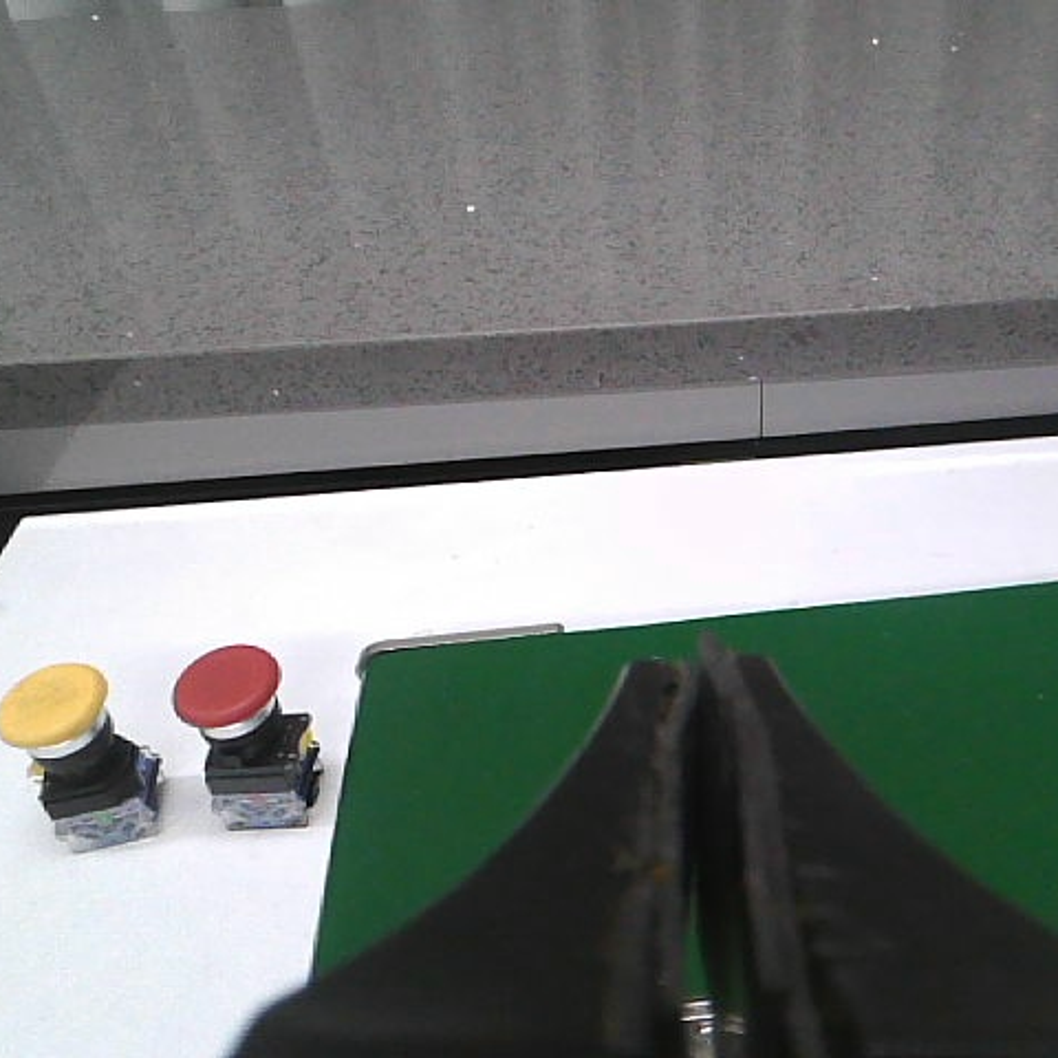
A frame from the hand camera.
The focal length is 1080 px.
(1) Coming at the yellow button at (51, 706) from the same side as the red button at (228, 684): is that the right or left in the camera image?
Solution: Right.
(2) What sign is the yellow button at (51, 706)'s horizontal offset from centre if leftward counts as positive, negative or positive?
Solution: Positive.
(3) With x increasing rightward, is the step dx from the red button at (228, 684) to the image centre positive?
Solution: Yes.
